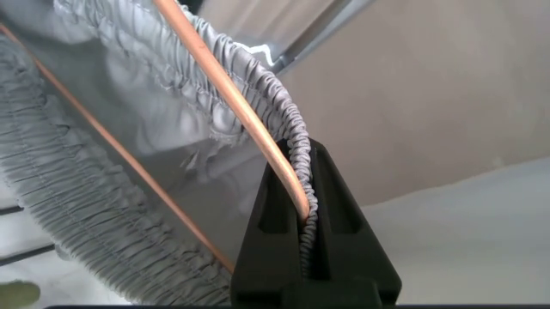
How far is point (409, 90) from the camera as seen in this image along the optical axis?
1080 millimetres

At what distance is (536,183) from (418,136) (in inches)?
16.04

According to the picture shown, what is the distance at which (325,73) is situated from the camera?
131.5cm

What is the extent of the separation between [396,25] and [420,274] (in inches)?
42.79

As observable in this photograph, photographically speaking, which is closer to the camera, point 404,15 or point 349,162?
point 404,15

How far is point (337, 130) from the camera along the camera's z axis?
132.3 centimetres

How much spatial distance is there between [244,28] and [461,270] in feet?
4.71

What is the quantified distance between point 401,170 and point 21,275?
1368mm

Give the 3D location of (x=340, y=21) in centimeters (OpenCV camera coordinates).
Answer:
(31.4, -60.2, 124.8)

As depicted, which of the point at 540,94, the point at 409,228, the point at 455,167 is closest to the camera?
the point at 540,94

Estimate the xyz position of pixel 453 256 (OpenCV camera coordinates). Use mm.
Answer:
(766, 435, 1148)

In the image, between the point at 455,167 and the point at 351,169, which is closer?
the point at 455,167

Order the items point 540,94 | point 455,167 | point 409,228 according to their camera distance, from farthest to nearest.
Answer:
point 409,228
point 455,167
point 540,94

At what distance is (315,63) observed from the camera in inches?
52.65

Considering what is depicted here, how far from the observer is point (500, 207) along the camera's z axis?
101.7cm

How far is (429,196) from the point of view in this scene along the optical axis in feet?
3.79

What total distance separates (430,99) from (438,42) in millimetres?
202

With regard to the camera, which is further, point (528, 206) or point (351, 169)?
point (351, 169)

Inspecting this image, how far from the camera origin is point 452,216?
1132 mm

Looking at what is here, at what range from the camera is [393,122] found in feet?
3.74

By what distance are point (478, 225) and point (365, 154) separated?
51.2 cm

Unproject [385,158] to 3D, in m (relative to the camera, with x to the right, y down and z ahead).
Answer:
(0.491, 0.022, 1.189)

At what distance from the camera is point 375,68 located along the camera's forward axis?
1.15 meters
